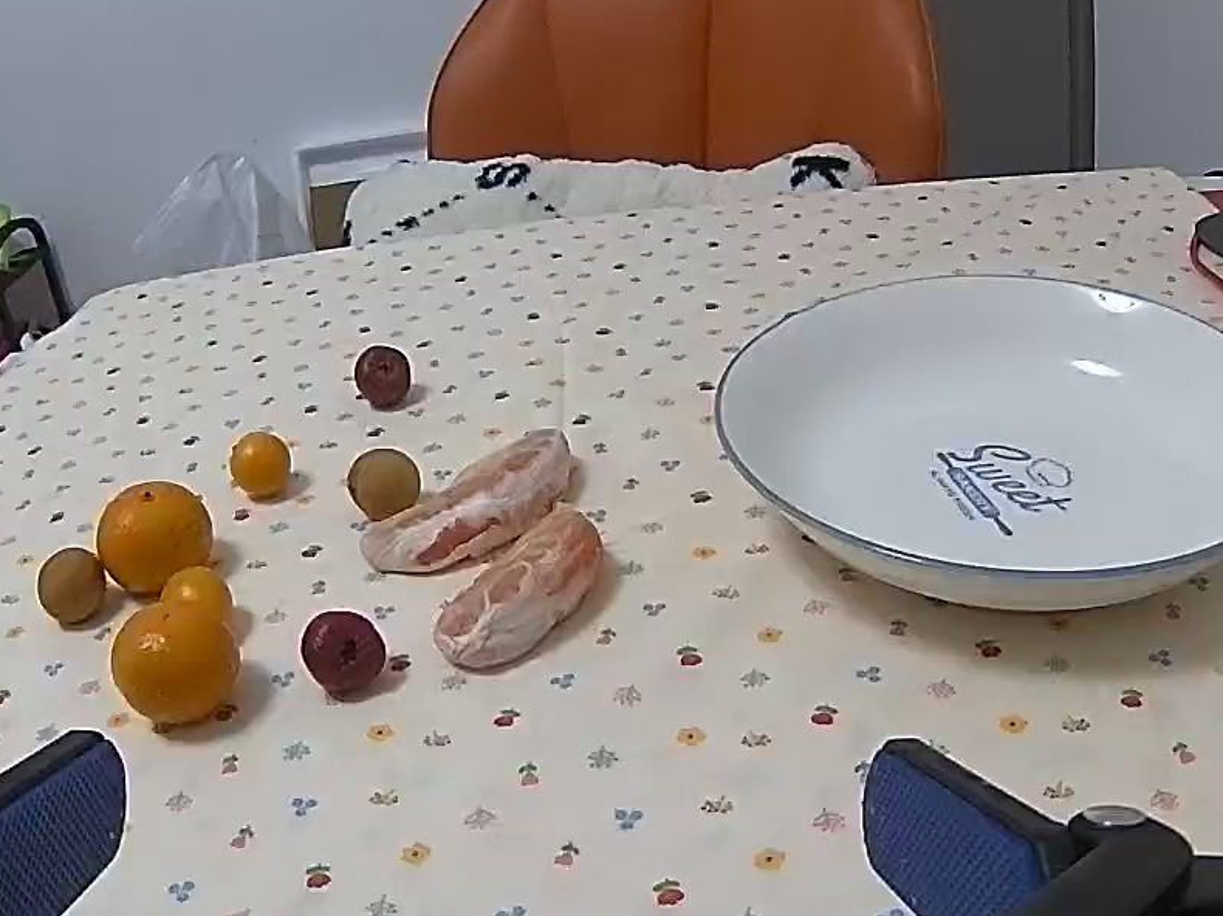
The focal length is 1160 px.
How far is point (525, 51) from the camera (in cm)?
98.7
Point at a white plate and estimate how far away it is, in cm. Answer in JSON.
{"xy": [983, 441], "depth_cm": 38.9}
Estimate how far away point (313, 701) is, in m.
0.337
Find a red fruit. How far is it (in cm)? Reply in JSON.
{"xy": [339, 644], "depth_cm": 33.1}
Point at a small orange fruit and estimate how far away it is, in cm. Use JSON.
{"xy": [158, 525], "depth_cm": 38.9}
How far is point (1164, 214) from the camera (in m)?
0.569
